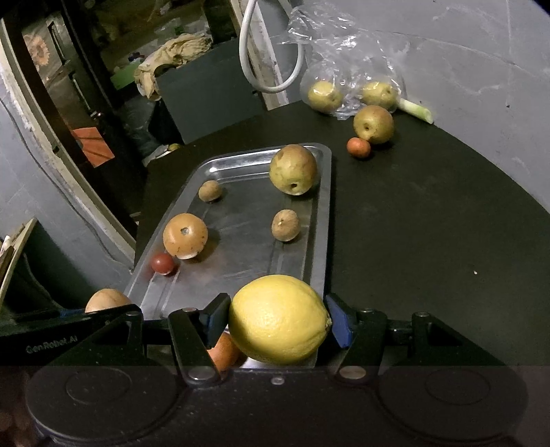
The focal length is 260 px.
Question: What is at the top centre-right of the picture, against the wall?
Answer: It is a clear plastic bag with round yellowish fruit in it.

Question: Which is nearer in depth, the yellow lemon at (278, 318) or the table at (430, 224)?
Answer: The yellow lemon

Question: Out of the steel tray at (241, 220) and the orange fruit at (223, 351), which is closer in?
Answer: The orange fruit

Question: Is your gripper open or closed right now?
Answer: Partly open, around a yellow fruit.

Question: Hey, which is nearer the camera, the pear at (373, 124) or point (475, 305)?
Answer: Point (475, 305)

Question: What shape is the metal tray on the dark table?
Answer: The tray is rectangular with rounded corners.

Question: Camera-to-small red fruit at (358, 147) range?
Answer: 28.8 cm

